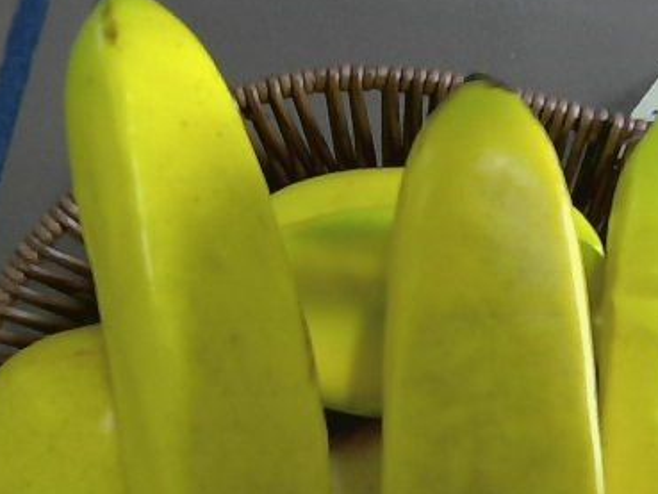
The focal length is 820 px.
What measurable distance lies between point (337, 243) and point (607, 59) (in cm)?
13.2

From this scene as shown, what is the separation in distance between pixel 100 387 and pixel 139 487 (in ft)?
0.095

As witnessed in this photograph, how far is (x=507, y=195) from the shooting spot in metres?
0.131

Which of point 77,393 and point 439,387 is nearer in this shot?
point 439,387

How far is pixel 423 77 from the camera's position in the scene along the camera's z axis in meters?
0.219

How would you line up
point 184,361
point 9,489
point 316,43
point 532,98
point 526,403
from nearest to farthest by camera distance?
point 526,403 < point 184,361 < point 9,489 < point 532,98 < point 316,43

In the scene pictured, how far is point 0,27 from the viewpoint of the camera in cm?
28.0

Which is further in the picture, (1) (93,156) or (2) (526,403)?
(1) (93,156)

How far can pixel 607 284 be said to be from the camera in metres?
0.169

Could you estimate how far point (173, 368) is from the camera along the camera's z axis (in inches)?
6.20

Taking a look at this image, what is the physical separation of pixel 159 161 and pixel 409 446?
75 millimetres

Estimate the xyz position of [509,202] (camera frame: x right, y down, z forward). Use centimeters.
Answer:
(2.9, -0.7, 13.1)

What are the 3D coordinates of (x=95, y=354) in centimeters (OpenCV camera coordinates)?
(-5.2, 2.4, 18.9)

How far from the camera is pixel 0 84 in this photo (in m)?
0.278

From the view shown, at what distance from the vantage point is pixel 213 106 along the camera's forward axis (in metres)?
0.175

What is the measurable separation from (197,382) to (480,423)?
0.189ft

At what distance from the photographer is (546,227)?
0.430 ft

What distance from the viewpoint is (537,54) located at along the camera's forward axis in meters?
0.264

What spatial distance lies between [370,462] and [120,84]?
90mm

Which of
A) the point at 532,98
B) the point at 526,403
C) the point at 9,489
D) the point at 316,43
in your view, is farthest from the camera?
the point at 316,43

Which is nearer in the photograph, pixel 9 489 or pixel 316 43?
pixel 9 489

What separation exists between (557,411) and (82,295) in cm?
15.2

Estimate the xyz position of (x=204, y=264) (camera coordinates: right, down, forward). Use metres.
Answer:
(-0.024, 0.003, 0.161)
